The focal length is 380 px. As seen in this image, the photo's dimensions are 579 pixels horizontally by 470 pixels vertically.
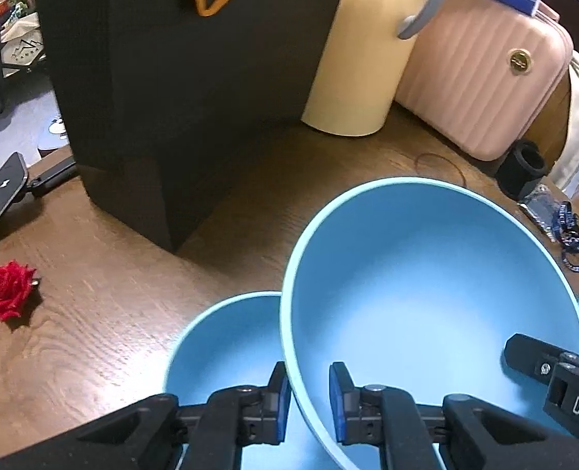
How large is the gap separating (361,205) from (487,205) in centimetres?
6.8

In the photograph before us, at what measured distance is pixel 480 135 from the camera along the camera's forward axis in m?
0.476

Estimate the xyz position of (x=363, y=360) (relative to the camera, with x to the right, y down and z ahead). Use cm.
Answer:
(3.7, 6.2, 18.2)

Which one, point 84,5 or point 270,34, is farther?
point 270,34

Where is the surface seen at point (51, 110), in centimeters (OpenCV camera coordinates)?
(-117.6, -64.7, 156.6)

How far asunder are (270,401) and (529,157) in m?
0.541

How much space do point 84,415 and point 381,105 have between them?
0.479m

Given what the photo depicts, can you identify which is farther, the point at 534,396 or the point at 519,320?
the point at 519,320

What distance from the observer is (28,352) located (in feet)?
0.905

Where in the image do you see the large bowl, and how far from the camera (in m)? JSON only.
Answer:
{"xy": [426, 294], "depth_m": 0.200}

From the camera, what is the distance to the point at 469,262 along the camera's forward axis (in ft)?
0.633

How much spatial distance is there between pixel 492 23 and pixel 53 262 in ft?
1.846

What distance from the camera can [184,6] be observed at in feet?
0.621

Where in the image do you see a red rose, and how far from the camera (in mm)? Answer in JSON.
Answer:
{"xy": [7, 289], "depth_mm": 272}

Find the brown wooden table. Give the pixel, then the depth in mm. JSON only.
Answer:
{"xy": [107, 294], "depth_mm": 323}

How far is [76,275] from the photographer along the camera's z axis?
12.94 inches

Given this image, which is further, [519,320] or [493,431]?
[519,320]

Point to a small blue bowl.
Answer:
(225, 345)

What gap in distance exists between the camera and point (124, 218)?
35.6 cm

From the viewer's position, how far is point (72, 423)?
0.819 ft

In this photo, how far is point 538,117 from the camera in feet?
2.017
